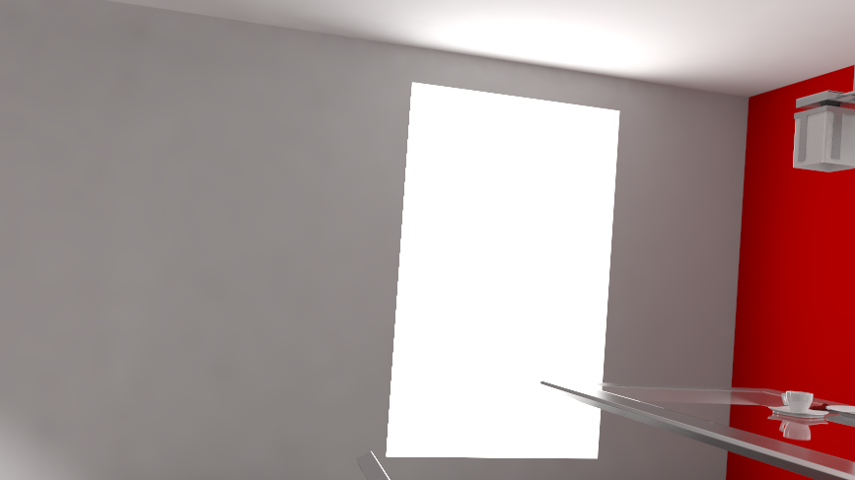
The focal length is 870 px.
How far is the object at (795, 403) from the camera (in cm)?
216.0
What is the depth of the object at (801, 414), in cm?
215.2
